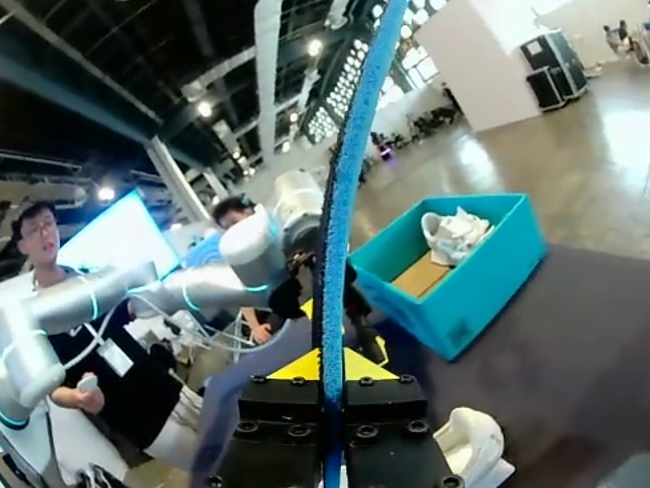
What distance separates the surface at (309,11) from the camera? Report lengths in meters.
Approximately 4.702 m
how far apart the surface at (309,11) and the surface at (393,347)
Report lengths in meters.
Approximately 6.874 m
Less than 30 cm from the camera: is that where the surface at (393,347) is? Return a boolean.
False
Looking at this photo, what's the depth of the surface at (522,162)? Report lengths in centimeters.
Approximately 267.7 cm
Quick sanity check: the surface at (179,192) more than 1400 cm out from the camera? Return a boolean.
False
